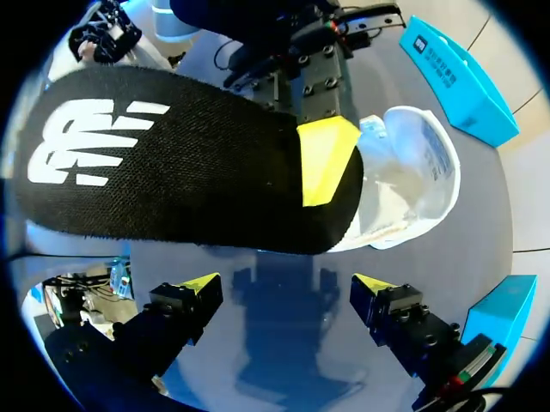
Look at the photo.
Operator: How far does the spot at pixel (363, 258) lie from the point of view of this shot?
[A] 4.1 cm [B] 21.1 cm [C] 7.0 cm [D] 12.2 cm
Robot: B
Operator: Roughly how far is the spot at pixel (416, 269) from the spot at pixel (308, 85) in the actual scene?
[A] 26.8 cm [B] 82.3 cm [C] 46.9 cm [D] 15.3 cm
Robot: A
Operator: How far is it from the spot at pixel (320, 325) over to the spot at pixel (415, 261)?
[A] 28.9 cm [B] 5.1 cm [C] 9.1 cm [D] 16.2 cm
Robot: D
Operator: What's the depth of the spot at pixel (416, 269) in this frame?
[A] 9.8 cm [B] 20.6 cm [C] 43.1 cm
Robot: B
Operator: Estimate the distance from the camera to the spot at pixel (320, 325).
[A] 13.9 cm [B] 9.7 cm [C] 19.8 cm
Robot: C
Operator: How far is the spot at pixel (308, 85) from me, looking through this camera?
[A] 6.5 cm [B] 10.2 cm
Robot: A
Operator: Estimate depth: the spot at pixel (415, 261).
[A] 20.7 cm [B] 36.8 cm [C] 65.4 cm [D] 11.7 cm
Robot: A
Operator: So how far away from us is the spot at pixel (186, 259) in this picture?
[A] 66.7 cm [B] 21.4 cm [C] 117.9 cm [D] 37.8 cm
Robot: B
